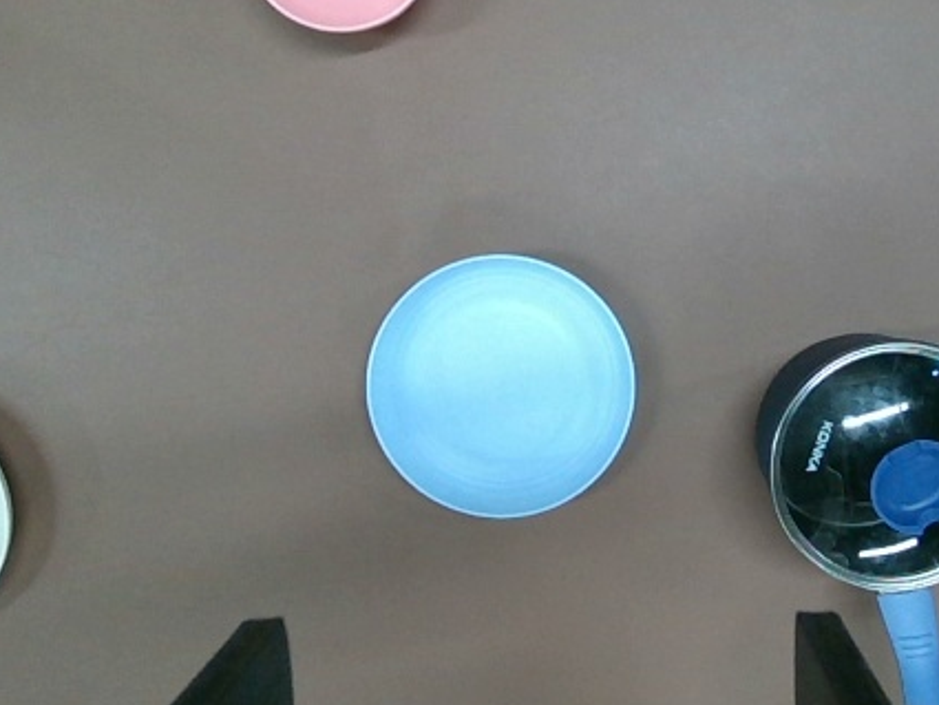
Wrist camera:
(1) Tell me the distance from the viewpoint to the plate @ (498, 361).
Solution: About 0.65 m
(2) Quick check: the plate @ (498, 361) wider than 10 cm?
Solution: Yes
